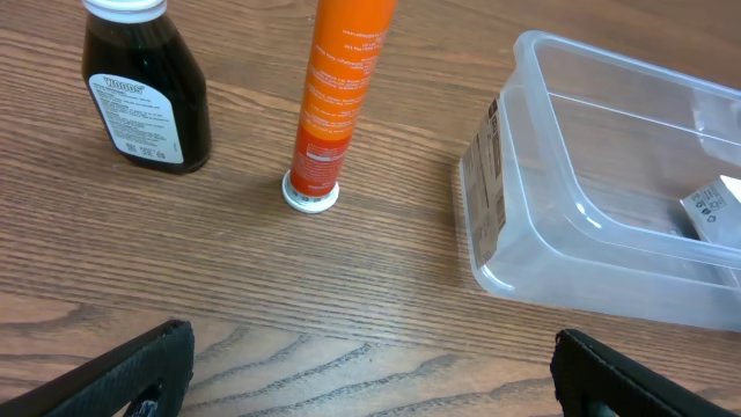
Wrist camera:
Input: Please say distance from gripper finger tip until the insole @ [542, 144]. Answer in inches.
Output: no insole in view
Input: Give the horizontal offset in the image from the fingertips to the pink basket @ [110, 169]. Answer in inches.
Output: not in frame
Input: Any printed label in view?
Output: yes
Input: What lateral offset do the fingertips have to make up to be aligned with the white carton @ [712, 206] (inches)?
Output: right: 10.3
